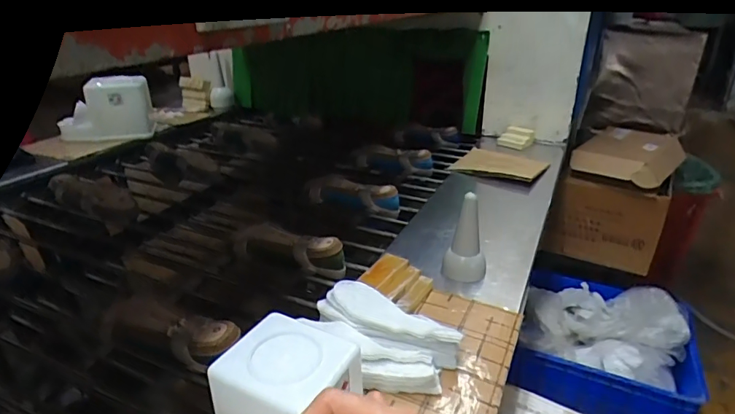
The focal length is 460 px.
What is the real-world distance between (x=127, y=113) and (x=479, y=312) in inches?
47.05

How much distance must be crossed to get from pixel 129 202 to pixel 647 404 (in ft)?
4.426

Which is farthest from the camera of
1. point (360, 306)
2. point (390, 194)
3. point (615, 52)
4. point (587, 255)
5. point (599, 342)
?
point (615, 52)

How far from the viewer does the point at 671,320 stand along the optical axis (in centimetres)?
132.6

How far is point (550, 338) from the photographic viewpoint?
128.5 centimetres

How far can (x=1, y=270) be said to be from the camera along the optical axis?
79.2cm

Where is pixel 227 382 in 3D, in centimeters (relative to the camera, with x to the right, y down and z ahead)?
(-12.0, 15.0, 39.2)

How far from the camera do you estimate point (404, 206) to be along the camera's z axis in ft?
3.567

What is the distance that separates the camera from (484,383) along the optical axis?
0.519 meters

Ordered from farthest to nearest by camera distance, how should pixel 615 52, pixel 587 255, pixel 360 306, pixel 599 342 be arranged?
pixel 615 52, pixel 587 255, pixel 599 342, pixel 360 306

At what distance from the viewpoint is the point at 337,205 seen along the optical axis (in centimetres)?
102.8

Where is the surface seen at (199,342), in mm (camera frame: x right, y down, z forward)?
(-214, 172, 585)

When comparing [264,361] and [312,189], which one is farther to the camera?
[312,189]

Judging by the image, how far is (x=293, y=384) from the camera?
1.270 ft

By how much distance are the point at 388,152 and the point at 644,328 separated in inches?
34.63

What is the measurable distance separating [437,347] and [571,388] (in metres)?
0.881

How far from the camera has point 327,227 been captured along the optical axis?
1082 mm

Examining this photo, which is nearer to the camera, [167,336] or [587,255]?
[167,336]

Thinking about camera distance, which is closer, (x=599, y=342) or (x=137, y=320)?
(x=137, y=320)

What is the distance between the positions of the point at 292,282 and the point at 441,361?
14.70 inches

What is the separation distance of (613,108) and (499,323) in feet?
6.770

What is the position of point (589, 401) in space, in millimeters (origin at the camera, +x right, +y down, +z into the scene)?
(584, 511, 1208)

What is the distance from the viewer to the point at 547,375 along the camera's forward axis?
1.231m
